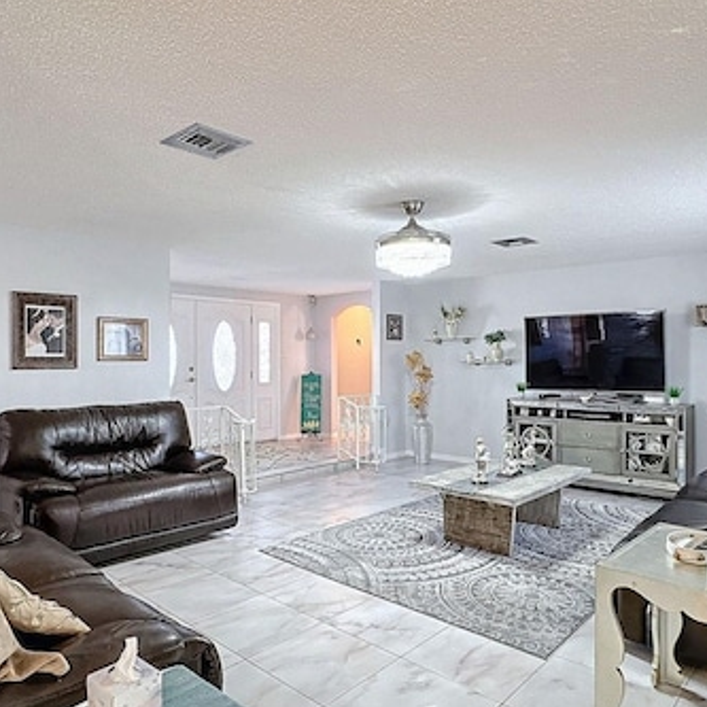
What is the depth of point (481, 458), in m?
4.215
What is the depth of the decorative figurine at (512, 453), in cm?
441.0
